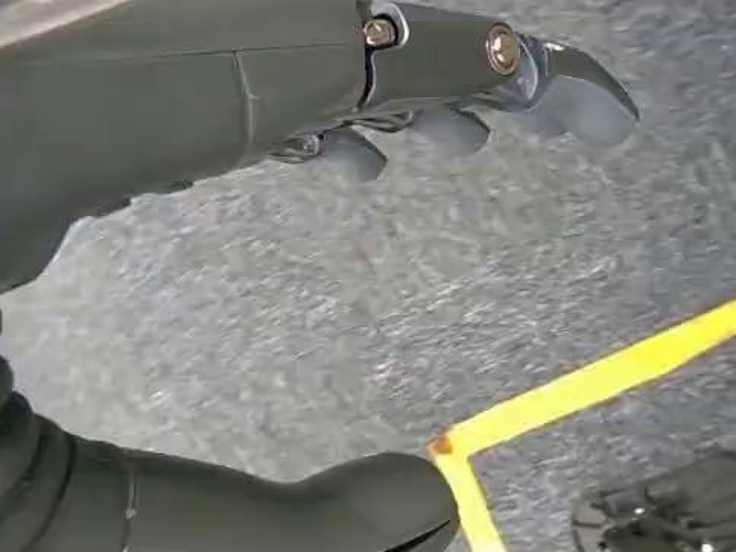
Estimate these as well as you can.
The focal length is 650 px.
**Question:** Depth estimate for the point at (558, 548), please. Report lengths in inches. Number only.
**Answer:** 31.4

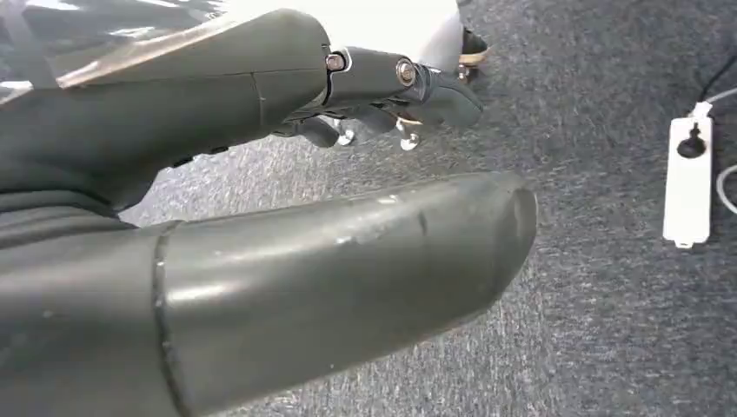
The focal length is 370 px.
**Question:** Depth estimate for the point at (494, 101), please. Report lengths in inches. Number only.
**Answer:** 34.8

